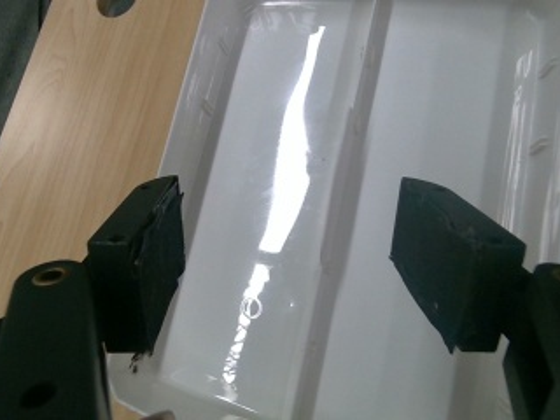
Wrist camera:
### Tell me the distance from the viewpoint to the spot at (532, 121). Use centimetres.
17.7 centimetres

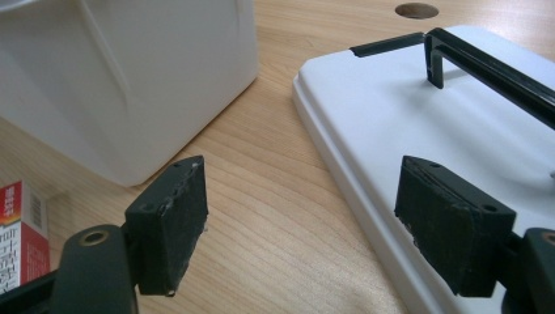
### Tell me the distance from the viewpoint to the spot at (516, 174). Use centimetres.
14.3 centimetres

